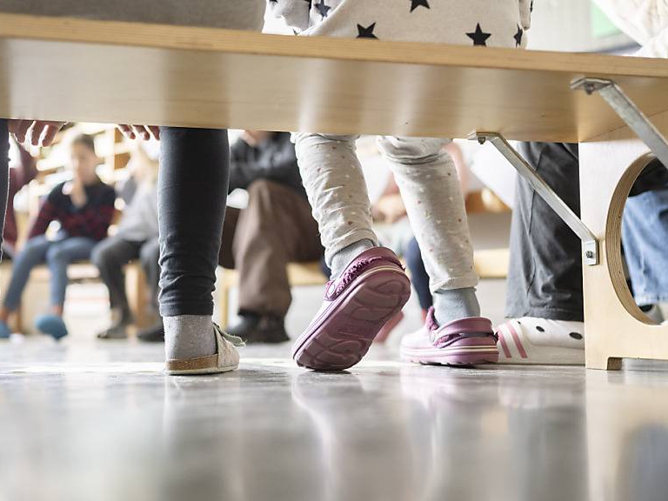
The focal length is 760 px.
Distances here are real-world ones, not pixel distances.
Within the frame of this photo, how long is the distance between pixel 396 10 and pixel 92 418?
620 millimetres

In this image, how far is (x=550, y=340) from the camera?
117 cm

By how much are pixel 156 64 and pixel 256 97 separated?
14 centimetres

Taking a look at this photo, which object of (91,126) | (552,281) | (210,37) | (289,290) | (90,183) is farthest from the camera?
(91,126)

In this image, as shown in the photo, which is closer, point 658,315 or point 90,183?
point 658,315

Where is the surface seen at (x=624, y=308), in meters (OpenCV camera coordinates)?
(0.37, 0.07, 0.98)

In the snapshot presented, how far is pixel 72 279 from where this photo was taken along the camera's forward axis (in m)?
4.41

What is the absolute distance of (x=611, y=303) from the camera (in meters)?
1.00

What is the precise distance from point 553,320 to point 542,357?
0.07m

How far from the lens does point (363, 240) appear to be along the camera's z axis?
97 cm

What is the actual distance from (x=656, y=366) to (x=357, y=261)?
48 centimetres

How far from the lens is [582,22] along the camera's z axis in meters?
2.92

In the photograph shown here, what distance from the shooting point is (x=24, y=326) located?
4.55 meters

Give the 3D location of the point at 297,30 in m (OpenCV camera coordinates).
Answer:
(-0.05, -0.30, 1.05)

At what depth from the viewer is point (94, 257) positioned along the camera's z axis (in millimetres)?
3467

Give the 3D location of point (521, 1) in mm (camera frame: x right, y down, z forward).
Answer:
(252, -336, 1035)

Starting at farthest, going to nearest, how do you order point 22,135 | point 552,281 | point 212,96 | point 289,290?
point 289,290 → point 552,281 → point 22,135 → point 212,96

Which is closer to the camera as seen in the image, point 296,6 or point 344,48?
point 344,48

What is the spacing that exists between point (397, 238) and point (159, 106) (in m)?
1.90

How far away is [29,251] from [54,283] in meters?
0.26

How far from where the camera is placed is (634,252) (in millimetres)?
1587

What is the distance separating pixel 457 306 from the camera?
1.07 meters

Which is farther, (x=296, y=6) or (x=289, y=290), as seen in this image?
(x=289, y=290)
